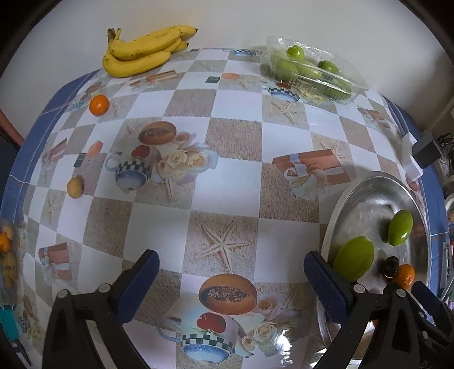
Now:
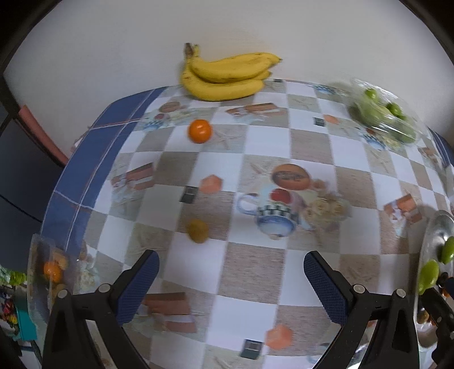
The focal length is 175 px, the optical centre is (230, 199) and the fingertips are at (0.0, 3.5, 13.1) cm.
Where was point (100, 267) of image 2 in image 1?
[29, 231]
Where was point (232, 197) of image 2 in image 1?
[104, 157]
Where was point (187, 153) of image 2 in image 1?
[88, 126]
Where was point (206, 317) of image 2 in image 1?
[77, 265]
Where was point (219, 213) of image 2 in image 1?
[93, 172]
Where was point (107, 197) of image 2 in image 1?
[37, 172]
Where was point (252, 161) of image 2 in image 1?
[129, 123]
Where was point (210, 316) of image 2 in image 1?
[79, 264]
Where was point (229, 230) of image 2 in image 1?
[96, 186]
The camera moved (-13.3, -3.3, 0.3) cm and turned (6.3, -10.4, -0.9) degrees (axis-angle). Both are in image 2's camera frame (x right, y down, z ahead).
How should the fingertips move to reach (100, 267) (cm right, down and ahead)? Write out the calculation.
Match in image 1: (29, 231)
Lens distortion: too large to triangulate
Estimated depth ≈ 19.2 cm
Right of the camera ≈ -19.4 cm
Down from the camera ≈ 10.1 cm
Offset = (right, down, depth) - fingertips = (-19.4, 10.1, 19.2) - (0.0, 3.5, 13.1) = (-19.4, 6.6, 6.1) cm
Is that point where the fingertips would close? no
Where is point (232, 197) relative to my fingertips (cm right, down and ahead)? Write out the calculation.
Match in image 1: (104, 157)
Lens distortion: too large to triangulate
Estimated depth ≈ 21.3 cm
Right of the camera = (x - centre x) * depth / focal length = (232 - 230) * 21.3 / 175 = 0.2 cm
Down from the camera = (y - centre y) * depth / focal length = (197 - 199) * 21.3 / 175 = -0.2 cm
Offset = (right, down, depth) - fingertips = (0.2, -0.2, 21.3) - (0.0, 3.5, 13.1) = (0.2, -3.7, 8.2) cm
Is that point where the fingertips would close? no
